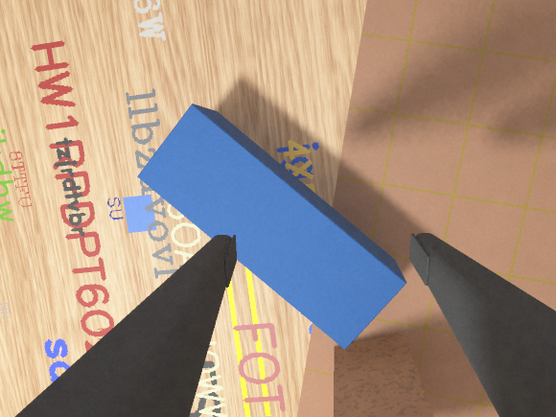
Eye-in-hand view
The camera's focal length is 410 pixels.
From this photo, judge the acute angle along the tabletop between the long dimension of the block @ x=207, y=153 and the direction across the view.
39°
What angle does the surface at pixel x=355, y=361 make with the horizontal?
90°
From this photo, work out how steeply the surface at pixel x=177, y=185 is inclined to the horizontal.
0°
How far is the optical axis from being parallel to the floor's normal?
12°
